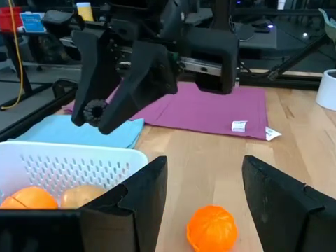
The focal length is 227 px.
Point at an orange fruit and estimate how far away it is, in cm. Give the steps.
Position in the image: (213, 227)
Edge pixels: (186, 228), (237, 228)
Size in pixels = 237 − 186 = 51 px
True size ≈ 5.4 cm
Depth = focal length × true size ÷ size in pixels = 227 × 5.4 ÷ 51 = 24.0 cm
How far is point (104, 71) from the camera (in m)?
0.199
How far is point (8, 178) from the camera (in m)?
0.277
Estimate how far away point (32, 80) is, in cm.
312.5
